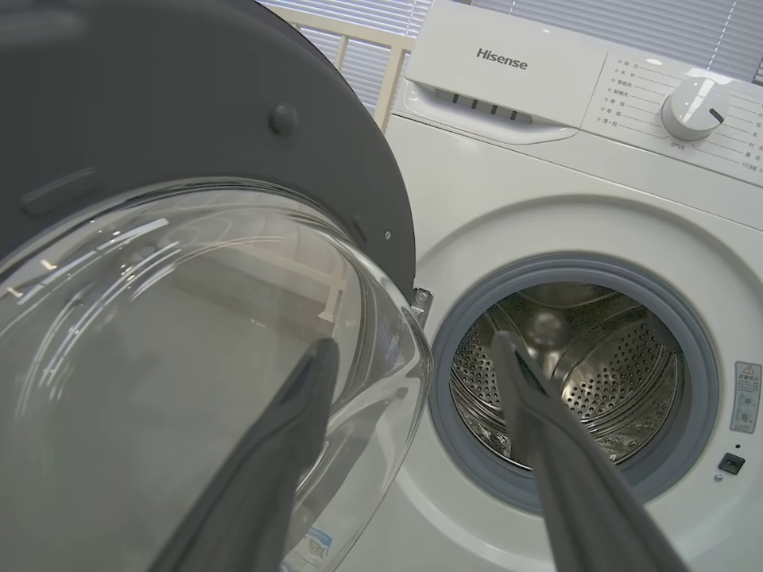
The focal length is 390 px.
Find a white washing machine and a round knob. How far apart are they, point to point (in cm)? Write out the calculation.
White washing machine: at (619, 171), depth ≈ 38.6 cm
Round knob: at (693, 112), depth ≈ 35.7 cm
Offset in the image plane ≈ 7.6 cm
Depth offset = 38.6 − 35.7 = 2.9 cm
Straight-line distance = √(offset in the image plane² + depth offset²) = √(7.6² + 2.9²) = 8.1 cm
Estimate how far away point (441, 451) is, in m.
0.482
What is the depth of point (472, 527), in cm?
49.0
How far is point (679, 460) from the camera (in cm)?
41.6
